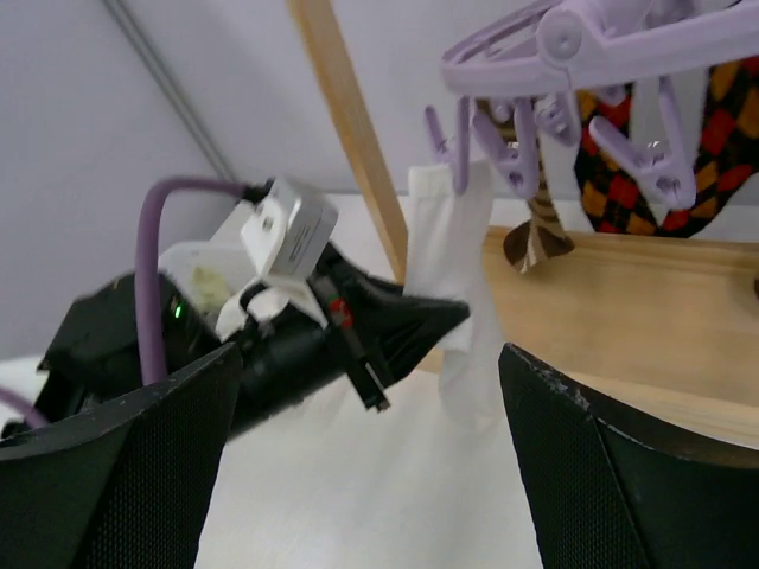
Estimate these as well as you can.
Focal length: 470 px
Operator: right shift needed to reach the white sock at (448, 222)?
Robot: yes
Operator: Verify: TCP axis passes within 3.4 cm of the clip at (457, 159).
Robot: no
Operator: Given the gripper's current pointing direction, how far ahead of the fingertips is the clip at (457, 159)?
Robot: about 16.6 cm
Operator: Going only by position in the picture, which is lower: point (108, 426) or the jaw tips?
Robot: point (108, 426)
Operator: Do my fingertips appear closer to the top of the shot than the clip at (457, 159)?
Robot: no
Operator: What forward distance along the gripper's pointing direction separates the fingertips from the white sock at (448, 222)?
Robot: about 14.6 cm
